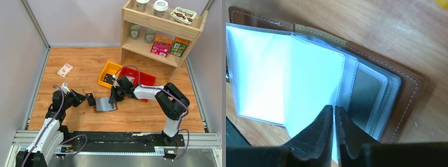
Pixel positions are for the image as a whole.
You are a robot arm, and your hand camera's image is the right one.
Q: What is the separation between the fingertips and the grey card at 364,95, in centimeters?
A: 3.2 centimetres.
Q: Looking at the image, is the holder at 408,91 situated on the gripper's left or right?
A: Right.
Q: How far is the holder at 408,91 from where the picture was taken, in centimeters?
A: 12.3 centimetres.
